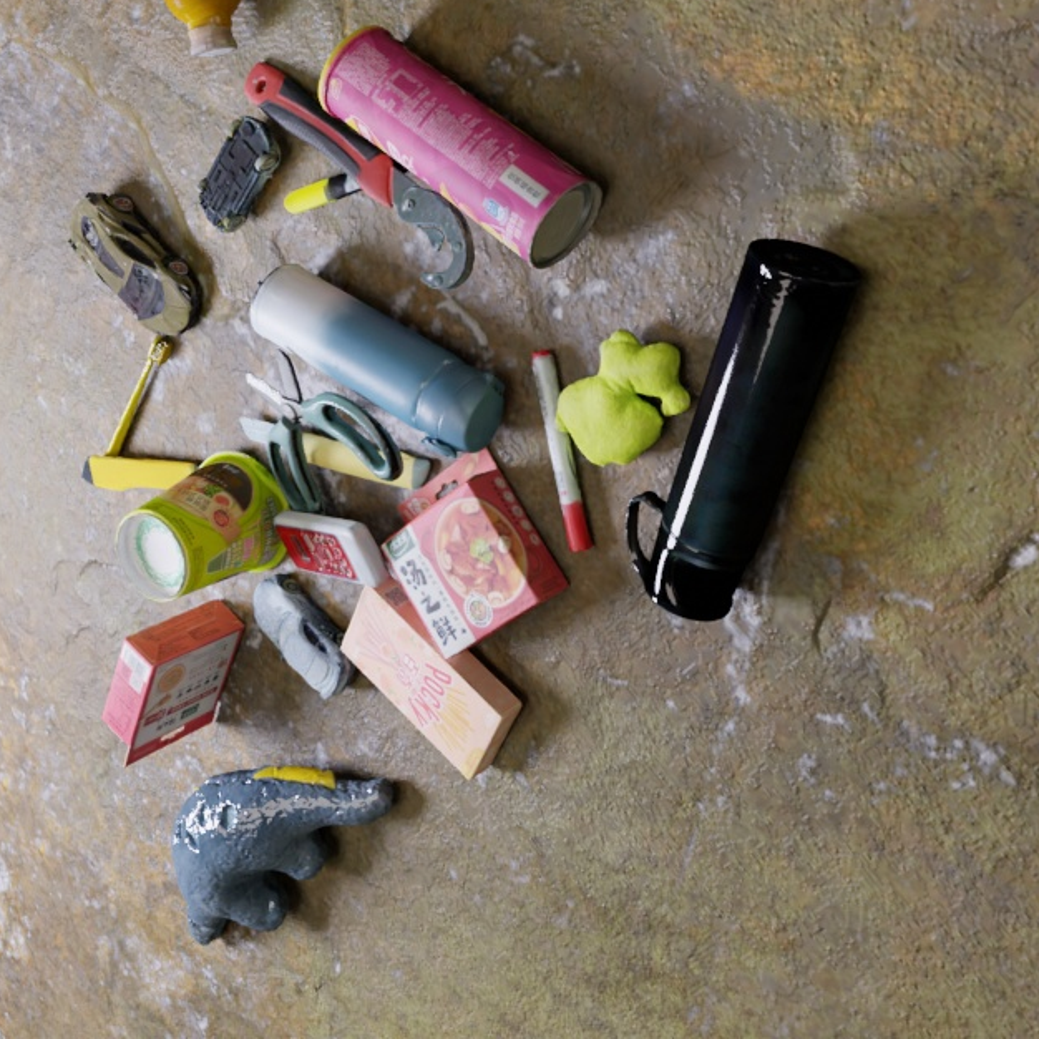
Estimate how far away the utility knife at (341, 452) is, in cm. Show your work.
Edges: (244, 433), (432, 476)
True size across the line of sight ~ 15.6 cm
Size in the image = sqrt((432 - 244)**2 + (476 - 433)**2) = 193 px
Focal length ~ 1520 px
Depth = focal length * true size / size in the image = 1520 * 15.6 / 193 = 122.9 cm
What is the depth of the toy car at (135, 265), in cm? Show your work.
Edges: (81, 199), (190, 326)
True size across the line of sight ~ 14.7 cm
Size in the image = sqrt((190 - 81)**2 + (326 - 199)**2) = 167 px
Depth = focal length * true size / size in the image = 1520 * 14.7 / 167 = 133.8 cm
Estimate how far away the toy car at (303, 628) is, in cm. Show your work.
Edges: (259, 583), (349, 684)
True size across the line of sight ~ 11.5 cm
Size in the image = sqrt((349 - 259)**2 + (684 - 583)**2) = 135 px
Depth = focal length * true size / size in the image = 1520 * 11.5 / 135 = 129.5 cm
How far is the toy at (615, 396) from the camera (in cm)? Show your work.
Edges: (677, 346), (578, 451)
True size across the line of sight ~ 9.7 cm
Size in the image = sqrt((677 - 578)**2 + (451 - 346)**2) = 144 px
Depth = focal length * true size / size in the image = 1520 * 9.7 / 144 = 102.4 cm
